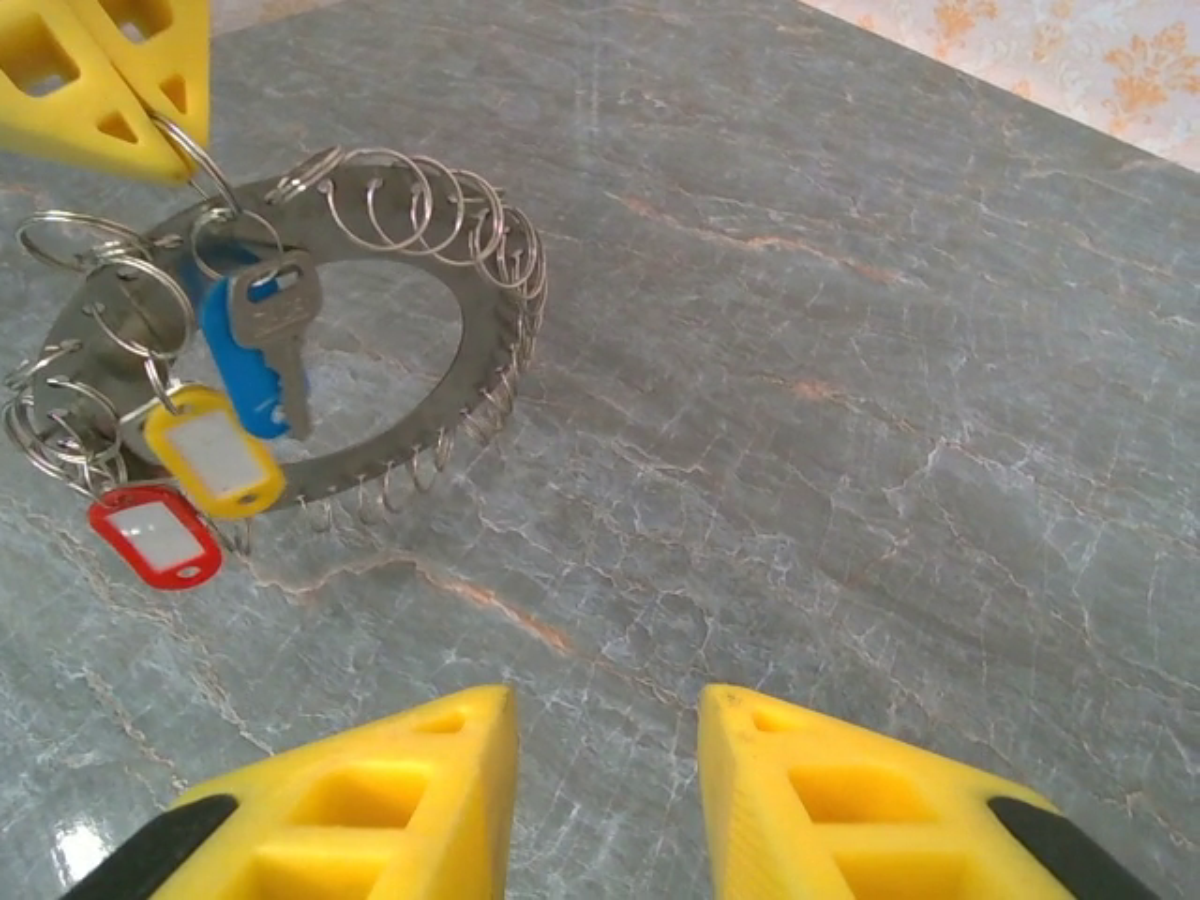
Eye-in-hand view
Is the tag @ (227, 469)'s width under 0.9 cm? no
